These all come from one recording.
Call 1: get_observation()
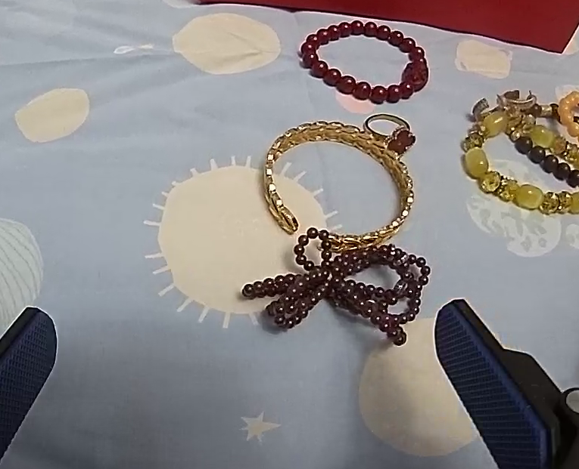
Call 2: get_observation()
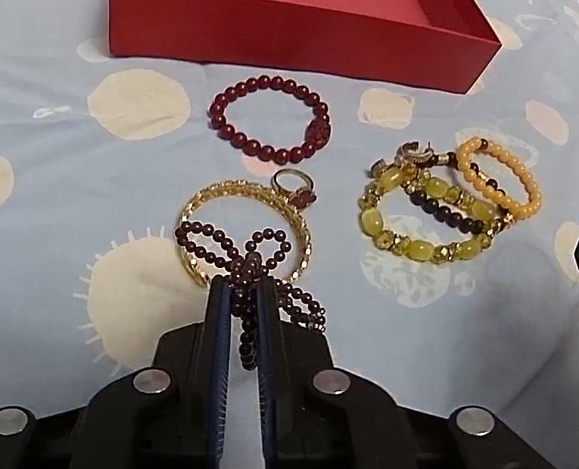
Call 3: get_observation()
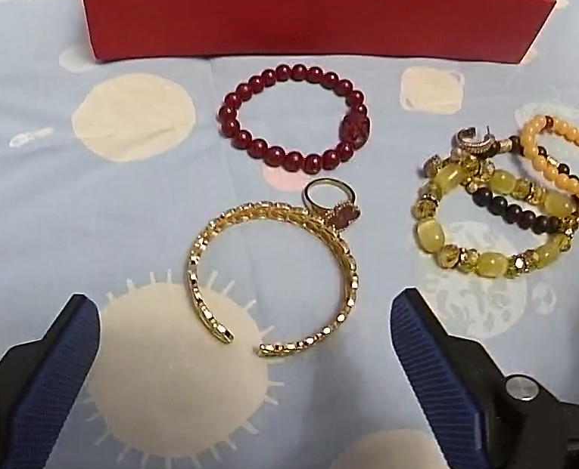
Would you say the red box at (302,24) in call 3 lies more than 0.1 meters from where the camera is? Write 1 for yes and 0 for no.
1
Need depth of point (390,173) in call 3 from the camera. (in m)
~0.193 meters
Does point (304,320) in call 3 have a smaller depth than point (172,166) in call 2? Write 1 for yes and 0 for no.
1
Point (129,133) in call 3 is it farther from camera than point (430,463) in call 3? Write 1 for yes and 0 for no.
1
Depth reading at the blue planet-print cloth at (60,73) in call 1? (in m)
~0.193 meters
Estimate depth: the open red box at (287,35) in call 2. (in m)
~0.239 meters
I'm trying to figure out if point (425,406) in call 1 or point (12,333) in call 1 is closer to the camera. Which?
point (12,333) in call 1
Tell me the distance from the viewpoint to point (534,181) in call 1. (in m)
~0.197 meters
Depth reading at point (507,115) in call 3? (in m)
~0.221 meters
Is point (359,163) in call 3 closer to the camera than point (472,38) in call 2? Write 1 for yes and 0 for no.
1
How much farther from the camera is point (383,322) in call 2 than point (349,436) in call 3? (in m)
0.064 meters
